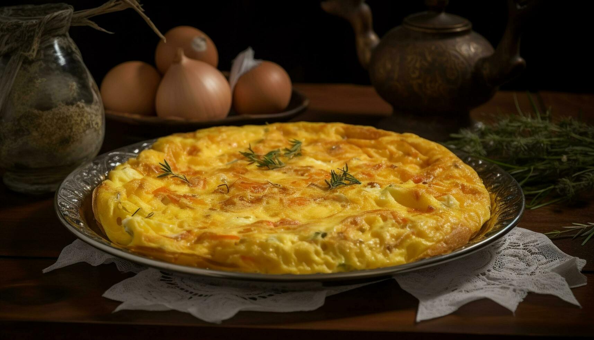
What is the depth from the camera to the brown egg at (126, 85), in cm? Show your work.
Edge pixels: (100, 87), (157, 87)
Physical span parallel to the image plane ≈ 5.2 cm
Span in the image = 157 − 100 = 57 px
Focal length ≈ 1390 px
Distance from the camera = focal length × physical span / span in the image = 1390 × 5.2 / 57 = 126.8 cm
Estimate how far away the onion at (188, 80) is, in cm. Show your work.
Edge pixels: (156, 93), (231, 93)
Physical span parallel to the image plane ≈ 6.8 cm
Span in the image = 231 − 156 = 75 px
Distance from the camera = focal length × physical span / span in the image = 1390 × 6.8 / 75 = 126.0 cm
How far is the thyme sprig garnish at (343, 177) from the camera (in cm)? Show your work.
Edge pixels: (328, 187), (361, 182)
Physical span parallel to the image plane ≈ 2.5 cm
Span in the image = √((361 − 328)² + (187 − 182)²) = 33 px
Distance from the camera = focal length × physical span / span in the image = 1390 × 2.5 / 33 = 105.3 cm
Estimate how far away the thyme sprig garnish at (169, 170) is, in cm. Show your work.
Edge pixels: (156, 176), (189, 182)
Physical span parallel to the image plane ≈ 2.6 cm
Span in the image = √((189 − 156)² + (182 − 176)²) = 34 px
Distance from the camera = focal length × physical span / span in the image = 1390 × 2.6 / 34 = 106.3 cm
